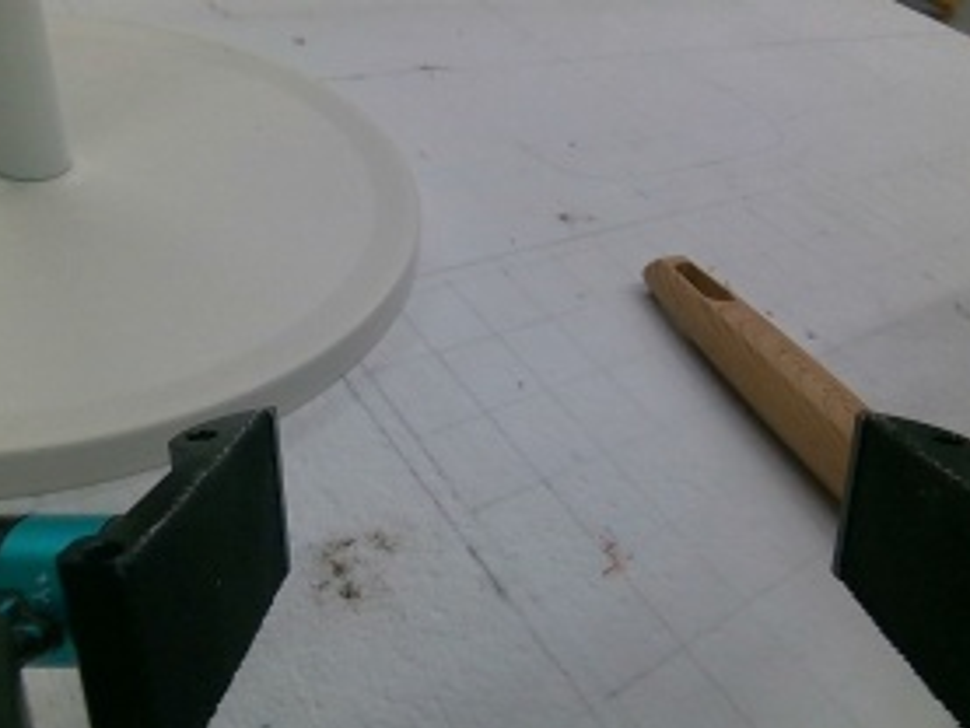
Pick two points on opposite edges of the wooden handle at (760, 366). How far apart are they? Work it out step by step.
Actual span ≈ 1.9 cm
Opposite edges: (736, 391), (785, 341)
Span in pixels = sqrt((785 - 736)^2 + (391 - 341)^2) = 70 px
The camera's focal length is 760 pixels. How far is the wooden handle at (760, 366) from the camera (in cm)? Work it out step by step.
Depth = focal length * actual span / span in pixels = 760 * 1.9 / 70 = 20.6 cm
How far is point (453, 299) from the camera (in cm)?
21.8
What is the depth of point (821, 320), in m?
0.249
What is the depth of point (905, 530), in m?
0.089
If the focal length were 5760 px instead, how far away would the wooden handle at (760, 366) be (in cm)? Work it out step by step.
Depth = focal length * actual span / span in pixels = 5760 * 1.9 / 70 = 156.3 cm
